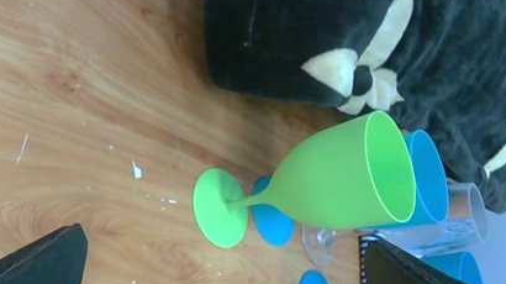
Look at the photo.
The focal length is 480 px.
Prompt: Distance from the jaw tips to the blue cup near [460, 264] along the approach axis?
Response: Looks like 14.7 centimetres.

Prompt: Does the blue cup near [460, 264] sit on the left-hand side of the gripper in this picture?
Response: No.

